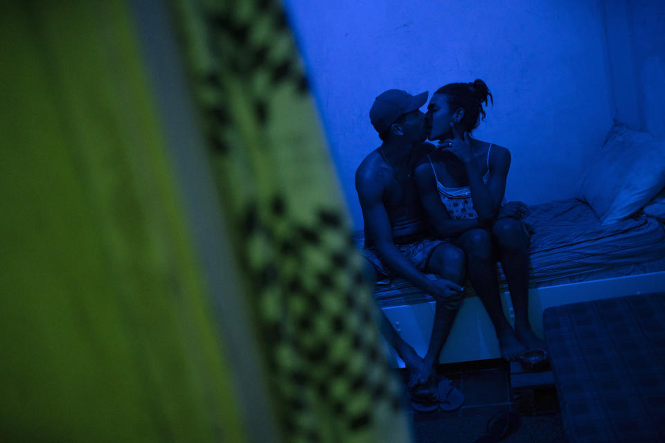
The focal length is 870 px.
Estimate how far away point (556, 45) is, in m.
4.032
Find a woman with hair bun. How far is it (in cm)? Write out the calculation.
Pixel: (477, 208)
Edges: (442, 88), (521, 356)
Apparent size = √((521 − 442)² + (356 − 88)²) = 279 px
True size ≈ 112.0 cm
Depth = focal length × true size ÷ apparent size = 870 × 112.0 ÷ 279 = 349.2 cm
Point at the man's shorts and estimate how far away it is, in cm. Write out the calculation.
Pixel: (409, 251)
Edges: (370, 262), (449, 243)
Apparent size = √((449 − 370)² + (262 − 243)²) = 81 px
True size ≈ 32.7 cm
Depth = focal length × true size ÷ apparent size = 870 × 32.7 ÷ 81 = 351.2 cm
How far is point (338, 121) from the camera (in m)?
4.274
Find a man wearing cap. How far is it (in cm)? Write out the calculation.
Pixel: (408, 233)
Edges: (386, 92), (436, 405)
Apparent size = √((436 − 386)² + (405 − 92)²) = 317 px
True size ≈ 128.6 cm
Depth = focal length × true size ÷ apparent size = 870 × 128.6 ÷ 317 = 352.9 cm
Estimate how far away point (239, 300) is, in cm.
172.1
